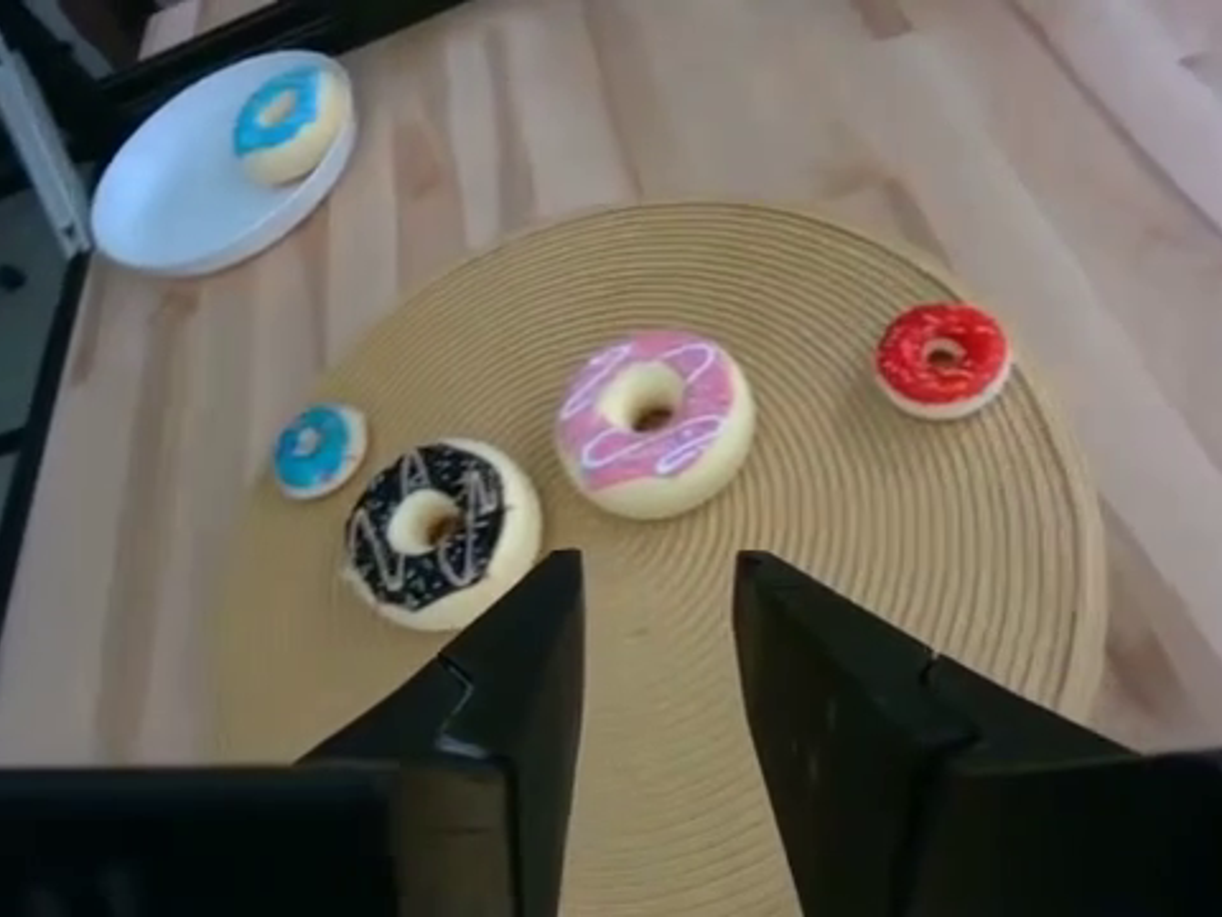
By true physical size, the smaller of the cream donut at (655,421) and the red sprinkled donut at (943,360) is the red sprinkled donut.
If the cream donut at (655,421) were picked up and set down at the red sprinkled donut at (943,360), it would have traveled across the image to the right.
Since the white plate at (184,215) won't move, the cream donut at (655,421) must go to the left in the image to meet it.
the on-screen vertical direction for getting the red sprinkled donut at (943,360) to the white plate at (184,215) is up
